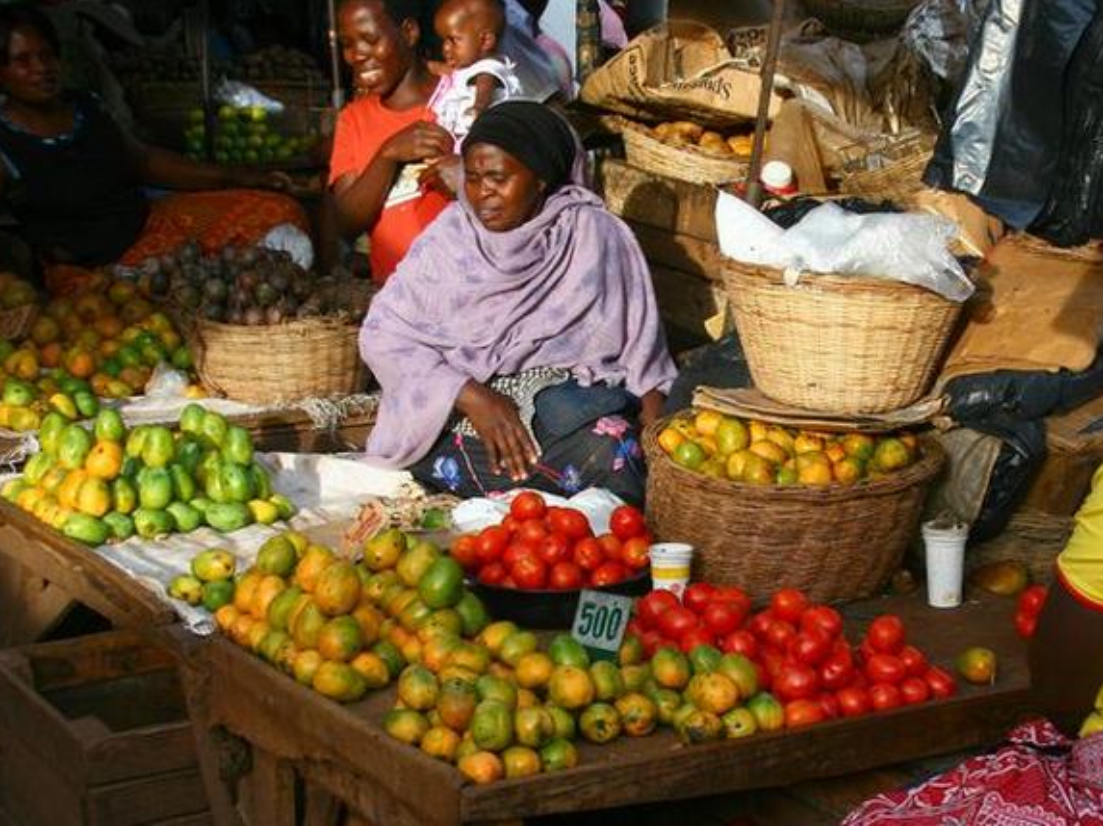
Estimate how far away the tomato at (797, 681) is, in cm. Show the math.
Edges: (769, 684), (820, 684)
Actual span ≈ 10.1 cm
Span in pixels = 820 − 769 = 51 px
Focal length ≈ 1590 px
Distance from the camera = focal length × actual span / span in pixels = 1590 × 10.1 / 51 = 314.9 cm
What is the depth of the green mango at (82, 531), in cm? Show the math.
Edges: (65, 521), (108, 537)
Actual span ≈ 12.1 cm
Span in pixels = √((108 − 65)² + (537 − 521)²) = 46 px
Distance from the camera = focal length × actual span / span in pixels = 1590 × 12.1 / 46 = 418.2 cm
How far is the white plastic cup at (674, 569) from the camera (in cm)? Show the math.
Edges: (677, 542), (677, 596)
Actual span ≈ 12.6 cm
Span in pixels = 596 − 542 = 54 px
Distance from the camera = focal length × actual span / span in pixels = 1590 × 12.6 / 54 = 371.0 cm
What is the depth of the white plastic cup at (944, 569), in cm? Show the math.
Edges: (944, 520), (944, 608)
Actual span ≈ 22.3 cm
Span in pixels = 608 − 520 = 88 px
Distance from the camera = focal length × actual span / span in pixels = 1590 × 22.3 / 88 = 402.9 cm
